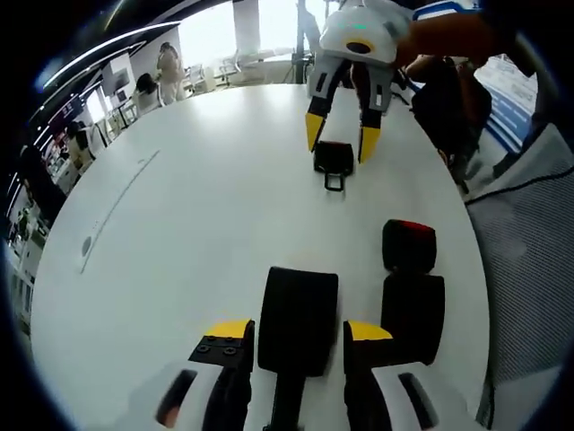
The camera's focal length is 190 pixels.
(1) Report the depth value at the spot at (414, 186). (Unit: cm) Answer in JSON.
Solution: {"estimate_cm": 22.3}
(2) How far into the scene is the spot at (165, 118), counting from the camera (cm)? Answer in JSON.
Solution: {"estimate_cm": 42.6}
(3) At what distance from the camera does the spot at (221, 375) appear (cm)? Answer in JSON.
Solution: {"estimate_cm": 5.0}
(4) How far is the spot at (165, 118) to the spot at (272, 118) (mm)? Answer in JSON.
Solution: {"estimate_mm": 407}
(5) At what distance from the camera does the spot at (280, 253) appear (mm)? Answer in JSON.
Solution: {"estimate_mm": 173}
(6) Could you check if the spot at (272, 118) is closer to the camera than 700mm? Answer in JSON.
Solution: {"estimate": true}
